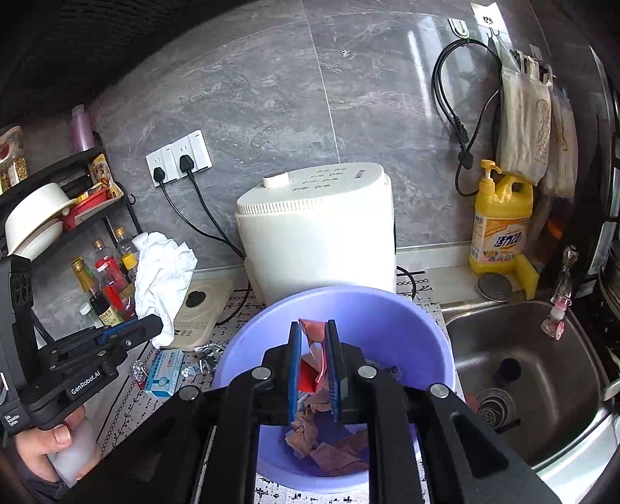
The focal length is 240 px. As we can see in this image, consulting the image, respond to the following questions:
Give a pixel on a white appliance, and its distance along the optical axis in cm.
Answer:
[318,229], 24.0 cm

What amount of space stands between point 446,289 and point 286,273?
337 mm

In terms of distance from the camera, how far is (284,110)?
1.219 feet

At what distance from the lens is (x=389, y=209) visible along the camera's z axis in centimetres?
26.4

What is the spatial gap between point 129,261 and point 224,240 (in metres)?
0.264

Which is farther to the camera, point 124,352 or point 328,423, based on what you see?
point 328,423

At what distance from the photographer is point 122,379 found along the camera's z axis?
363mm

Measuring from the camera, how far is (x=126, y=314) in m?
0.457

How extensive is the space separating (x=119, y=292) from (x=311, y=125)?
0.568m

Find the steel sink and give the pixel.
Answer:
(543, 368)

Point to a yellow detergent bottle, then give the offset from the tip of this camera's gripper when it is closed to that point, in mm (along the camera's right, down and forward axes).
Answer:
(500,225), offset (366, -115, 217)

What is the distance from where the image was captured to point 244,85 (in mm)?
345

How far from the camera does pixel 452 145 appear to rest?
357 mm

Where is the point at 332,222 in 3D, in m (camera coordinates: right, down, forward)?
(0.022, -0.043, 0.234)

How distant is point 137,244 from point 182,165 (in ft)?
0.787

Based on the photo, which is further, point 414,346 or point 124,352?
point 414,346

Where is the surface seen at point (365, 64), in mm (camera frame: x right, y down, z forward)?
(98, -358, 303)

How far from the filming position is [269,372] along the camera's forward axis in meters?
0.079

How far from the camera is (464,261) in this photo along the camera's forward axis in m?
0.465

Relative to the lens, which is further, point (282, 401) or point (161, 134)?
point (161, 134)
